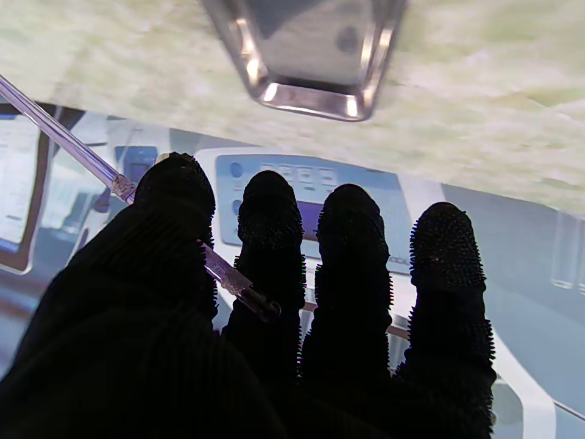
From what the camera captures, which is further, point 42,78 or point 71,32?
point 42,78

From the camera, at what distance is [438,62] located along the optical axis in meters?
0.23

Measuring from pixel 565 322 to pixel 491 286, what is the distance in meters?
0.10

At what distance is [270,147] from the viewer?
1.854 ft

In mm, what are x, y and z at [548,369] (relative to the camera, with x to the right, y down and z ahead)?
(356, 210, 501)

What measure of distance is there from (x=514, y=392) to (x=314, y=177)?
43.0 centimetres

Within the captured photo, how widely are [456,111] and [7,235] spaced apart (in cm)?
88.1

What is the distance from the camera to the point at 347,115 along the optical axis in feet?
1.06

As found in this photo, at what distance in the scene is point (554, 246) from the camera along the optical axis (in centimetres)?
53.7

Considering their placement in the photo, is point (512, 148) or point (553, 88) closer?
point (553, 88)

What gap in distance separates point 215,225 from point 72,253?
12.82 inches

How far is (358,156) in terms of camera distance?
1.649ft

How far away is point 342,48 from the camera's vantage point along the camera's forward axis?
0.25 meters

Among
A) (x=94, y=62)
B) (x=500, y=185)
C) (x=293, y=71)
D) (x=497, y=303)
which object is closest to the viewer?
(x=293, y=71)

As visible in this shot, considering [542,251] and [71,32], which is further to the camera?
[542,251]

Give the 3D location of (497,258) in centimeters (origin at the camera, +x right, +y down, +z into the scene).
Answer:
(30.8, 6.0, 53.8)

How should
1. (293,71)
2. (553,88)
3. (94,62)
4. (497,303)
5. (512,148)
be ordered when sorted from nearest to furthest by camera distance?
(553,88) → (293,71) → (512,148) → (94,62) → (497,303)

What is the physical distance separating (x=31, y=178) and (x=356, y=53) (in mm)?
790

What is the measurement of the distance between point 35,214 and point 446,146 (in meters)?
0.80

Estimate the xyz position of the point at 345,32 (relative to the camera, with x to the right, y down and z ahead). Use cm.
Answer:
(3.4, -12.4, 22.5)

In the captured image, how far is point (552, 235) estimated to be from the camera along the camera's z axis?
0.54m

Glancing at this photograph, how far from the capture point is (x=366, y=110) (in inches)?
11.87

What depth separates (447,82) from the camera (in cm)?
25.6
